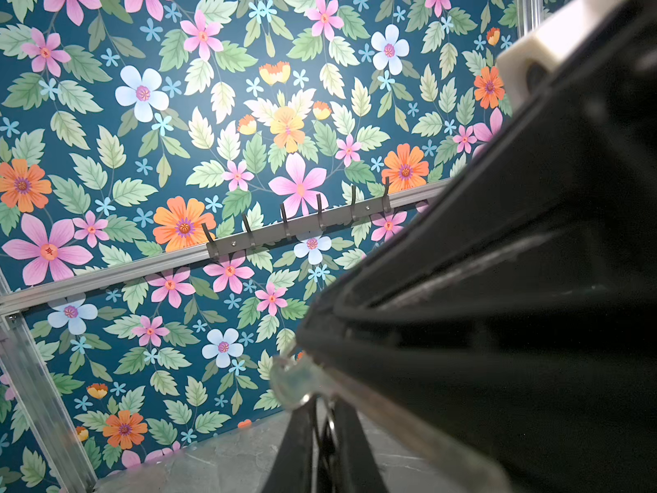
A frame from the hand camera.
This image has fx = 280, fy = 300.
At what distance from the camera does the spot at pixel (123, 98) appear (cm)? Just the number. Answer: 50.9
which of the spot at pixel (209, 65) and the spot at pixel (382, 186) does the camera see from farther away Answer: spot at pixel (382, 186)
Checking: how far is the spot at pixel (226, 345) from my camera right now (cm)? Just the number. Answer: 62.4
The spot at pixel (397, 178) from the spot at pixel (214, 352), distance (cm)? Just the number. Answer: 56.5
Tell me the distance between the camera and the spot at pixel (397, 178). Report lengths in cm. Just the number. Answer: 65.5
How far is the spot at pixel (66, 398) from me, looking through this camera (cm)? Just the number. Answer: 56.5
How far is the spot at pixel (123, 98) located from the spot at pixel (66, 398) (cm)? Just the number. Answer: 58.2
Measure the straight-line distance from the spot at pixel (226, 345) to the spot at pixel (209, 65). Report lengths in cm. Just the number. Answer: 54.5
